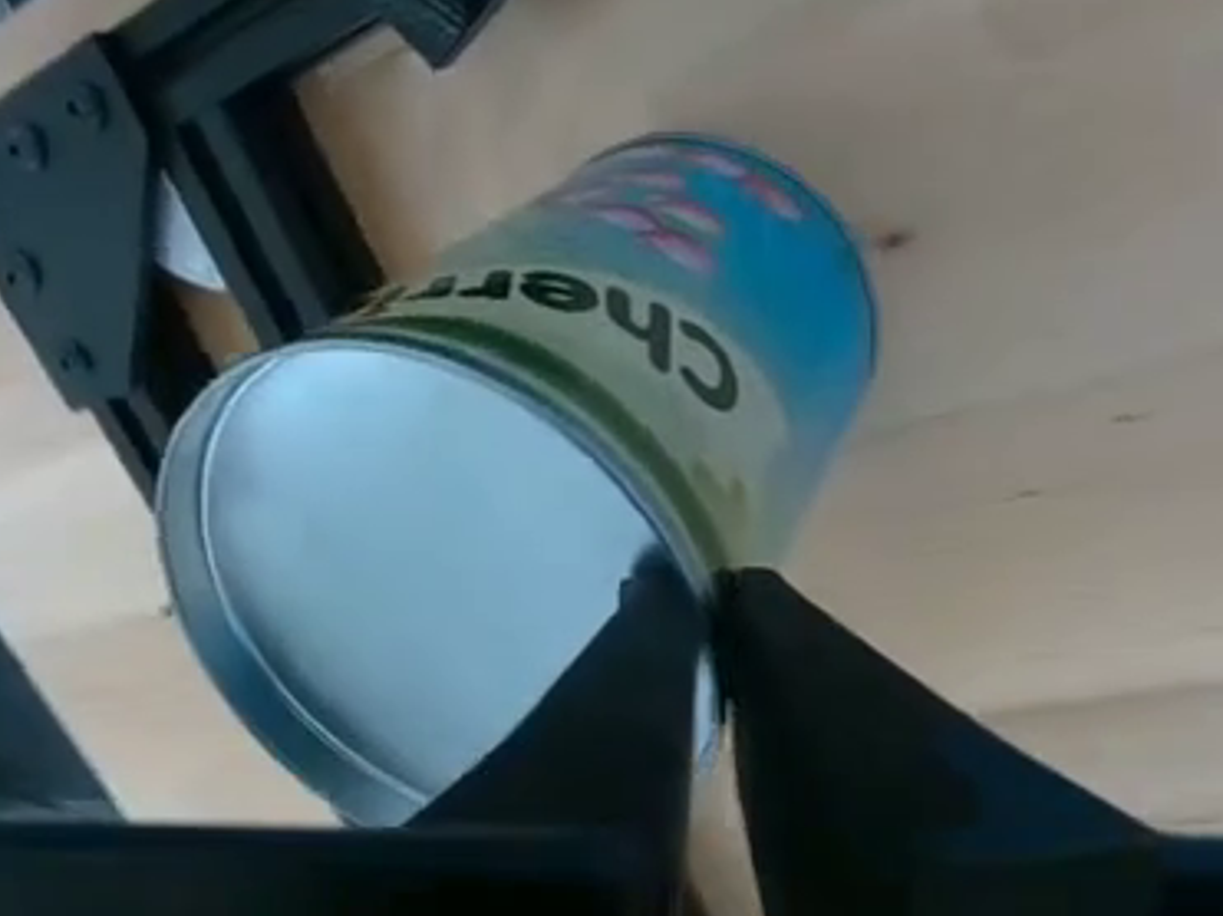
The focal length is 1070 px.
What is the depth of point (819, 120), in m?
0.165
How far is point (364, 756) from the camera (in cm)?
13.2
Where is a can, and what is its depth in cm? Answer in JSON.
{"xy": [568, 413], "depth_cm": 10.2}
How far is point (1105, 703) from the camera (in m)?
0.190
